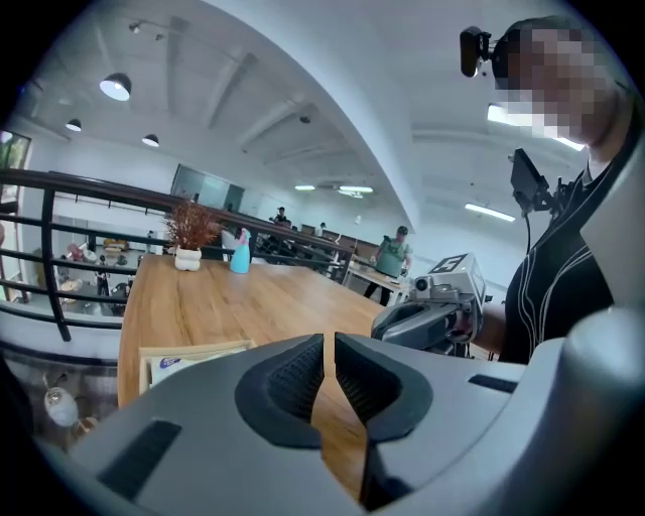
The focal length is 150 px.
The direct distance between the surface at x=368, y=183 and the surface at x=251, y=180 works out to 481.6 centimeters.
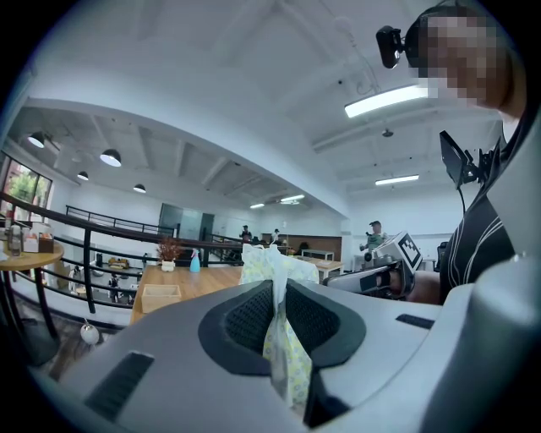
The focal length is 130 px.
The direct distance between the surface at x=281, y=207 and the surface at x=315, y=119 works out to 511.4 centimeters.
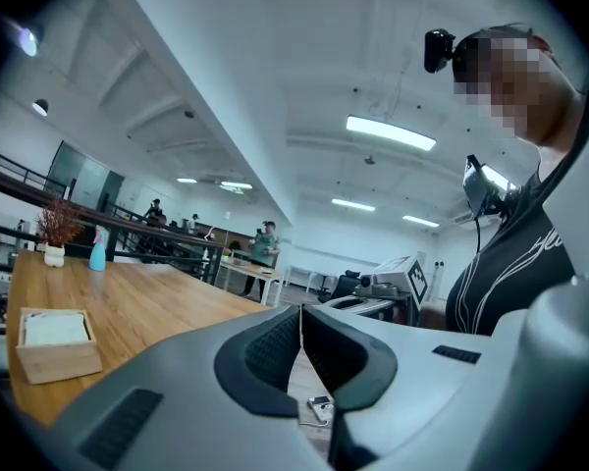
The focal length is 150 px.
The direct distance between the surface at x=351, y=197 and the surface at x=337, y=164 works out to 166.5 centimeters.
